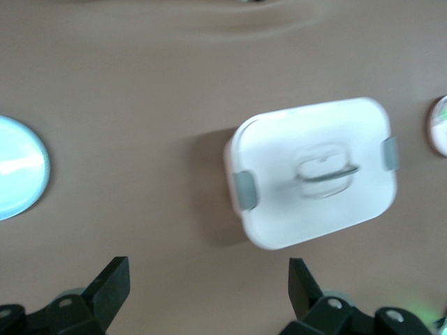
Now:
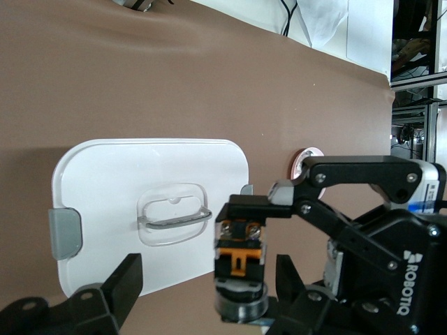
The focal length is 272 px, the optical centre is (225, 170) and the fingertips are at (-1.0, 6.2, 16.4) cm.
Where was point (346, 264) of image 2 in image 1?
out of view
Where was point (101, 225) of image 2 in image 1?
[270, 182]
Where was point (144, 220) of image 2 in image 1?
[300, 178]
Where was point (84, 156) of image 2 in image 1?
[252, 129]
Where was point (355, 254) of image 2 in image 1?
out of view
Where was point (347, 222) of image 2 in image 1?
out of view
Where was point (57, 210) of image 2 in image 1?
[239, 173]
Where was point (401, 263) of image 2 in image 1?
out of view
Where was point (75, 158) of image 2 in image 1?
[245, 132]
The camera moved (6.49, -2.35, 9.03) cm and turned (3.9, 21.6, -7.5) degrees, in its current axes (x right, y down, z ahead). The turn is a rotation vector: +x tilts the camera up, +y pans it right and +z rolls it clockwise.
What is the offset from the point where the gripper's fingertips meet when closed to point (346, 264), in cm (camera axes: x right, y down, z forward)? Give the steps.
Same point in image 1: out of view, so can't triangulate
Estimated depth ≈ 16.9 cm
Right of the camera = (x - centre x) * depth / focal length = (346 - 225) * 16.9 / 272 = 7.5 cm
Down from the camera = (y - centre y) * depth / focal length = (264 - 170) * 16.9 / 272 = 5.8 cm
From the fingertips = (right, down, depth) - fingertips = (7.5, 5.8, 16.9) - (-1.0, 6.2, 16.4) = (8.5, -0.4, 0.5) cm
Is that point where the fingertips would close? no
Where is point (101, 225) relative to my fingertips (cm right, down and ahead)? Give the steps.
Same point in image 1: (270, 182)
Lens distortion: small
Without the rotation = (270, 182) rotated by (-3.9, -21.6, 7.5) degrees = (163, 200)
Parallax in x = 163 - 101 = 62 px
Pixels from centre = 163 - 225 = -62 px
Depth = (focal length * move right - pixels from centre * move ahead) / parallax = (272 * 6.49 - (-62) * 9.03) / 62 = (1765.28 - (-559.86)) / 62 = 2325.14 / 62 = 37.5 cm
Right of the camera ≈ -17.3 cm
Down from the camera ≈ 7.6 cm
From the fingertips = (right, down, depth) - fingertips = (-17.3, 7.6, 37.5) - (-1.0, 6.2, 16.4) = (-16.3, 1.4, 21.1) cm
Is that point where the fingertips would close? no
